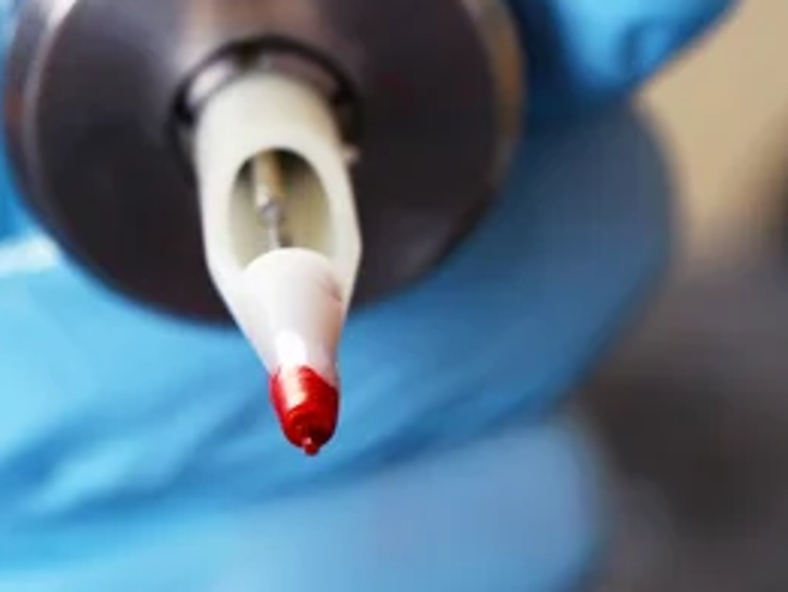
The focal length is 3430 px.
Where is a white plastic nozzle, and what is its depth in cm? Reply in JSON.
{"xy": [312, 218], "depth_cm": 19.2}
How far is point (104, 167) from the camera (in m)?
0.198
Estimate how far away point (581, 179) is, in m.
0.257
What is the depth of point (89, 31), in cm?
19.2
